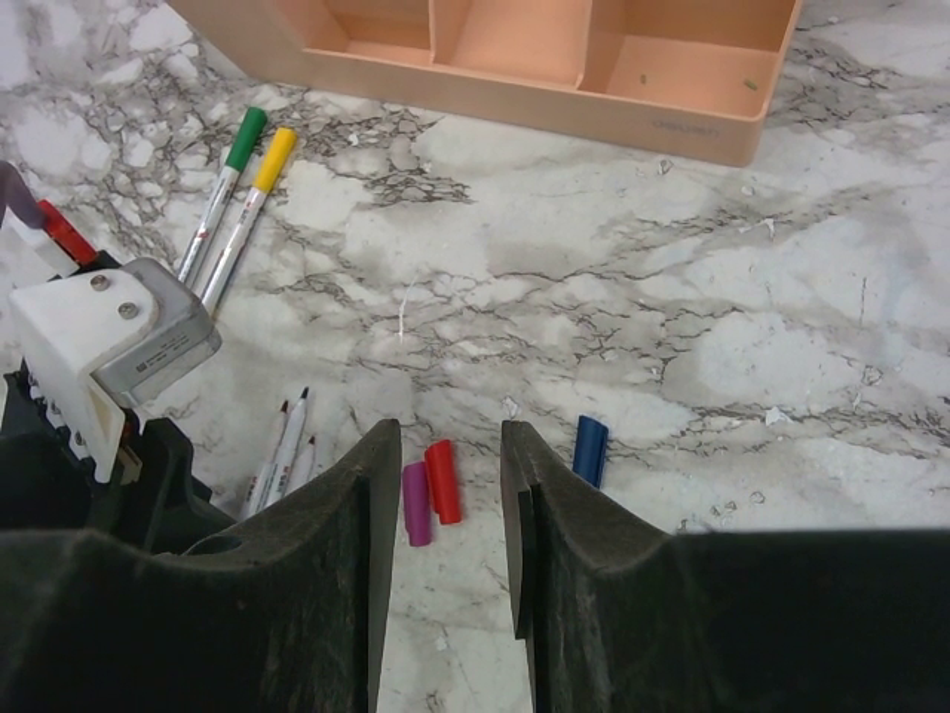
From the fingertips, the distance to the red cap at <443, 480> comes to 15cm.
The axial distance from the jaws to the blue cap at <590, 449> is 6cm.
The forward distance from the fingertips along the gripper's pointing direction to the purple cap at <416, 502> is 5cm.
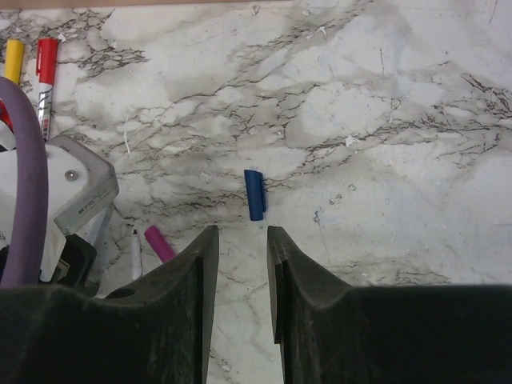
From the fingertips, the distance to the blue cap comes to 10cm.
